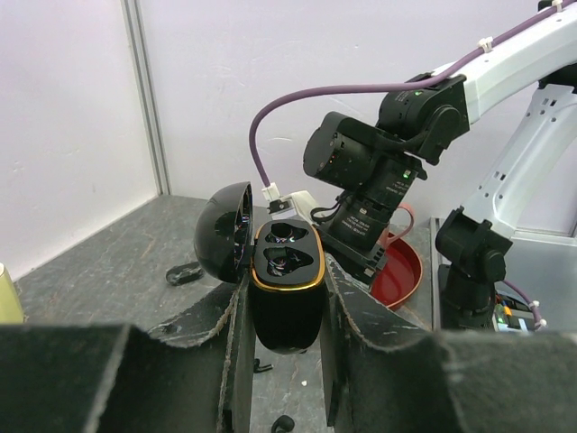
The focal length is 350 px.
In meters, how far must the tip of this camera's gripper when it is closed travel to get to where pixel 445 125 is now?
0.258

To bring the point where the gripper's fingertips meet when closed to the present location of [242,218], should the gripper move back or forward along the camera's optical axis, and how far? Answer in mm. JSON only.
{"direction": "back", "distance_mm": 24}

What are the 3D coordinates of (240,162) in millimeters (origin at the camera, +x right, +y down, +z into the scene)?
(-137, -142, 909)

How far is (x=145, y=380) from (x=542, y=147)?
51.2 centimetres

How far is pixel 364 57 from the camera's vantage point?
0.719 meters

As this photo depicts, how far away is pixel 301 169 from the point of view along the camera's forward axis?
858 millimetres

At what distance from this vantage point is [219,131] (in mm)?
894

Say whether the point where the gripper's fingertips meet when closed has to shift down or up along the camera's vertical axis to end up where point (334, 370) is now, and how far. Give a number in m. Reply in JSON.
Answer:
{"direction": "down", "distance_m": 0.018}

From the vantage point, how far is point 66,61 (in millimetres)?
697

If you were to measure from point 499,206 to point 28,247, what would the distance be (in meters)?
0.810

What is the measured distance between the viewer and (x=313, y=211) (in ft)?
1.375

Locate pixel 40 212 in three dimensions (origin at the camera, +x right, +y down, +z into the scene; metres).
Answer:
(-0.498, -0.011, 0.686)

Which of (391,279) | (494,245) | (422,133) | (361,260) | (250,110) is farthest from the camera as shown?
(250,110)

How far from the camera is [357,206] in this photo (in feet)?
1.198

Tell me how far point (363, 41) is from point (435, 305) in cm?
52.3

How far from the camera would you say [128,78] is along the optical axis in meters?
0.854

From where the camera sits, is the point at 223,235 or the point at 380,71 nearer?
the point at 223,235

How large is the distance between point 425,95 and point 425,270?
38.8 cm

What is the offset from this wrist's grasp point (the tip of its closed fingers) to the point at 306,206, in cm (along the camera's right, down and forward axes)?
(1.7, -3.3, 28.2)

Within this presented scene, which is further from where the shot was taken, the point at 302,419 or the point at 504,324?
the point at 504,324

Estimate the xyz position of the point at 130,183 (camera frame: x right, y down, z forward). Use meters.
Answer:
(-0.420, -0.088, 0.904)

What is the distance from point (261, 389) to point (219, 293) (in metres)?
0.372

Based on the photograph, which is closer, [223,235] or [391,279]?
[223,235]

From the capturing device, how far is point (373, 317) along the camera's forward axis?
8.4 centimetres

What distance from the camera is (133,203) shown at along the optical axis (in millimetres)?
918

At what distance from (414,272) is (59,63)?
0.782 m

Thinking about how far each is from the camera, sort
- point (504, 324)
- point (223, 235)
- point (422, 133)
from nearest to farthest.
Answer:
point (223, 235), point (422, 133), point (504, 324)
